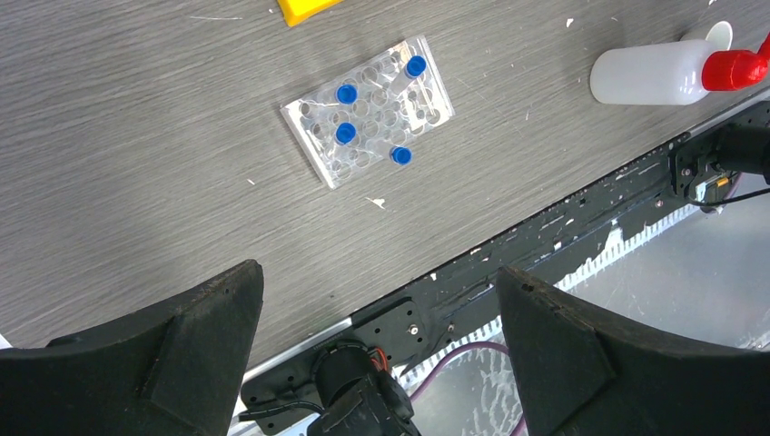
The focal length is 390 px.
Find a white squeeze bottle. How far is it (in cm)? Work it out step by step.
Location: (669, 73)
Opposite edges: (678, 41), (683, 104)
Apparent span = √((683 - 678)² + (104 - 41)²) = 63 px
Physical span ≈ 5.8 cm
Depth = focal length · physical span / apparent span = 390 · 5.8 / 63 = 35.9 cm
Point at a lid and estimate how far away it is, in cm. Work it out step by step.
Location: (736, 67)
Opposite edges: (733, 50), (745, 87)
Apparent span = √((745 - 733)² + (87 - 50)²) = 39 px
Physical span ≈ 3.3 cm
Depth = focal length · physical span / apparent span = 390 · 3.3 / 39 = 33.0 cm
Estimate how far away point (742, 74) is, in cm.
32.7
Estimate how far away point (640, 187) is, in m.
0.526
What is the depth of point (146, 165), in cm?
30.7
